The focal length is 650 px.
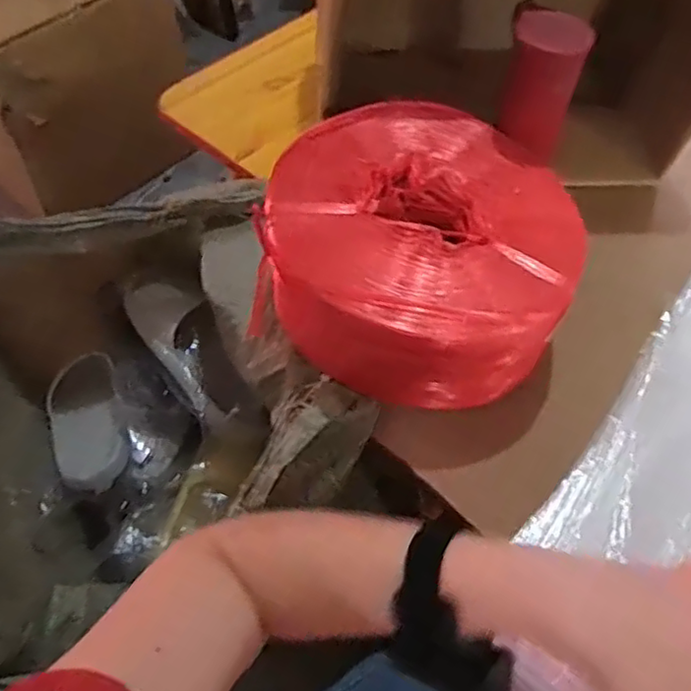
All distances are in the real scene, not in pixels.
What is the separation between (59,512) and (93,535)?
51 millimetres

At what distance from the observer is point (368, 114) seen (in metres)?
0.627

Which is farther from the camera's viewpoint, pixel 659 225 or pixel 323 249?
pixel 659 225

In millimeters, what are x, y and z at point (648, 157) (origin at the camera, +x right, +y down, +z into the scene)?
(362, -225, 772)

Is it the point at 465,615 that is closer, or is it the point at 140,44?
the point at 465,615

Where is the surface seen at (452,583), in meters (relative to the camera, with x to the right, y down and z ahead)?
(0.056, 0.126, 0.341)

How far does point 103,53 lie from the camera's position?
147.6cm

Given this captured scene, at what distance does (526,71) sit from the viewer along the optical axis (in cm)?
58.9

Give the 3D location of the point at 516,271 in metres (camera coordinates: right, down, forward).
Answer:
(0.143, -0.062, 0.542)

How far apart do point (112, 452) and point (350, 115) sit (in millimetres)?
493

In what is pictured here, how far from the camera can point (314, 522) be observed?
1.307ft

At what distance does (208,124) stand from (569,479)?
2.055 feet

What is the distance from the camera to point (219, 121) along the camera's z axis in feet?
2.799

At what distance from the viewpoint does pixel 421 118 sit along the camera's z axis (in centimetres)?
63.5

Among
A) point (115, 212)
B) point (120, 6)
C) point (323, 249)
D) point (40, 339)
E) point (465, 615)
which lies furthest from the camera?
point (120, 6)

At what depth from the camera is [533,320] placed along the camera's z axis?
20.76 inches

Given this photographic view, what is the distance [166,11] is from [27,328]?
100.5cm

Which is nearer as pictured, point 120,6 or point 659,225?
point 659,225

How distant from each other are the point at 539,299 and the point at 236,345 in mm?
299

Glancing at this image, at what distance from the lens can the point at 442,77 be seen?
3.144ft

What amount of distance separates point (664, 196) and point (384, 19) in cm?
44.0

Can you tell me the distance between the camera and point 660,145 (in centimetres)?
75.3

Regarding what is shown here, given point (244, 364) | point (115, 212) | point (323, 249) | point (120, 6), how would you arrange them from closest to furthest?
1. point (323, 249)
2. point (244, 364)
3. point (115, 212)
4. point (120, 6)
